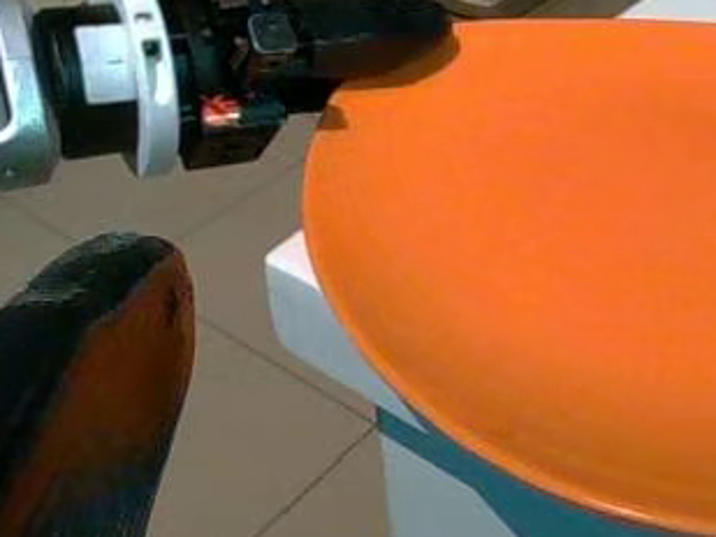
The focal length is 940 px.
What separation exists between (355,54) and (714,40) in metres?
0.13

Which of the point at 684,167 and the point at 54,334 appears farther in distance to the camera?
the point at 684,167

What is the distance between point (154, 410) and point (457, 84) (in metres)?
0.23

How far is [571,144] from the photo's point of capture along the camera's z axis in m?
0.28

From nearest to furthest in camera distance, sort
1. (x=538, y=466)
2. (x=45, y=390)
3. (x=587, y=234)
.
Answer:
1. (x=45, y=390)
2. (x=538, y=466)
3. (x=587, y=234)

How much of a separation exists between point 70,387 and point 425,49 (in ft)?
0.84

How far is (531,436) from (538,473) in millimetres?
14

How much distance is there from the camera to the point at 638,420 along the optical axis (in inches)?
7.66

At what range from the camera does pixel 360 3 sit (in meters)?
0.30

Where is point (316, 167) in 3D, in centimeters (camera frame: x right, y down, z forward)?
(-1.2, -2.9, 27.2)

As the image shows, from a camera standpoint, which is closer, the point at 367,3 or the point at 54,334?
the point at 54,334

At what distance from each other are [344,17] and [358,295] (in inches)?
4.08

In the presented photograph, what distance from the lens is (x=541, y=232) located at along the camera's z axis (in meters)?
0.25

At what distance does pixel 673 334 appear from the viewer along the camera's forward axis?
0.710 ft

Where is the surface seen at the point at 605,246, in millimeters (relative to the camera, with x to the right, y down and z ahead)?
(67, -6, 247)

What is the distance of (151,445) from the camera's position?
0.307ft

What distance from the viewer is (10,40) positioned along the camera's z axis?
27.0 cm

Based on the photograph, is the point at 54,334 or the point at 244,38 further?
the point at 244,38

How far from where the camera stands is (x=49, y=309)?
8.1cm

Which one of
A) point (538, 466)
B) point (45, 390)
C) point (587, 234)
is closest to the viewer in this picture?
point (45, 390)

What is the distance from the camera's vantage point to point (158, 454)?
96 mm

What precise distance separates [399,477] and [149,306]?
9.22 inches

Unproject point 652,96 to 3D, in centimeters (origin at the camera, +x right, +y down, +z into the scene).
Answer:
(9.9, -5.8, 30.3)
